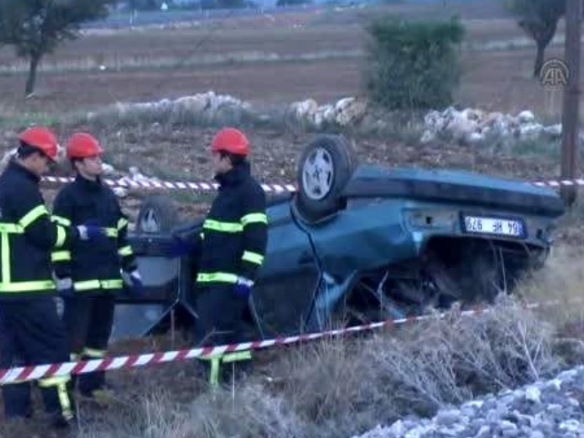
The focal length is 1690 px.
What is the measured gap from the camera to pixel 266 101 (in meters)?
39.0

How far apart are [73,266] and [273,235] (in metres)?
1.39

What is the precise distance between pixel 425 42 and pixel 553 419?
78.7 feet

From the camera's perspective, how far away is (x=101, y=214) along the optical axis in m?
9.82

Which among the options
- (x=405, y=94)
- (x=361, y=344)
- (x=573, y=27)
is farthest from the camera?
(x=405, y=94)

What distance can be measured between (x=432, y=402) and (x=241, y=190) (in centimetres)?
228

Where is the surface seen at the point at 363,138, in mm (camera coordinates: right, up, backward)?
(1099, 1243, -25983)

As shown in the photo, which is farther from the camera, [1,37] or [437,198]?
[1,37]

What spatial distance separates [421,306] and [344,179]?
0.89 meters

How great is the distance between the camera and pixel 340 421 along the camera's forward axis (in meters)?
8.00

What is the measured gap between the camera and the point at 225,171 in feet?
32.5

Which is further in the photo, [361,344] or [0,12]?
[0,12]

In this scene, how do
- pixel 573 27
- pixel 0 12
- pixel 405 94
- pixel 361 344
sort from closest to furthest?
pixel 361 344, pixel 573 27, pixel 405 94, pixel 0 12

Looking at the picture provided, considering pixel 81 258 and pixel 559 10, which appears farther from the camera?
pixel 559 10

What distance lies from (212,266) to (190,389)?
29.8 inches

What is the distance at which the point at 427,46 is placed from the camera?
30782 mm

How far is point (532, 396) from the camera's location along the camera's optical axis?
24.6 feet

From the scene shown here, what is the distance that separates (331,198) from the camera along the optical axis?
10.2 m

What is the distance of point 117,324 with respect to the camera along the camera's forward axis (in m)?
11.5

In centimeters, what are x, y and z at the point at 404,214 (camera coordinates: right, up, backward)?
(64, 3, -969)

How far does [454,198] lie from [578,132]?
31.1 ft

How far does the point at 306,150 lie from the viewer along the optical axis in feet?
34.4

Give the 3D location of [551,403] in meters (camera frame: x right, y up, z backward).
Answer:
(1.14, -0.81, -7.42)
